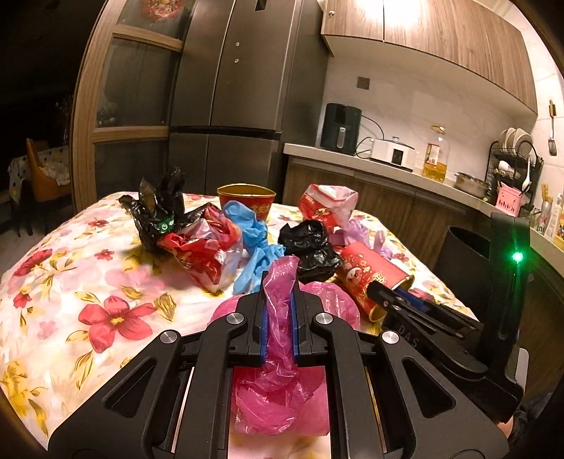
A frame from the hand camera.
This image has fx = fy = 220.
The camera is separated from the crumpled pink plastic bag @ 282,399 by 77 millimetres.
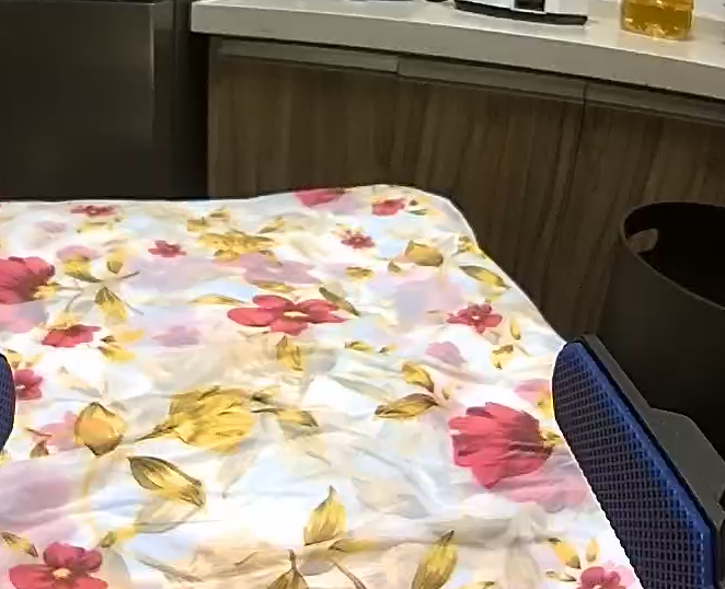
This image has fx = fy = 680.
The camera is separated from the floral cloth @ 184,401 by 377 millimetres.
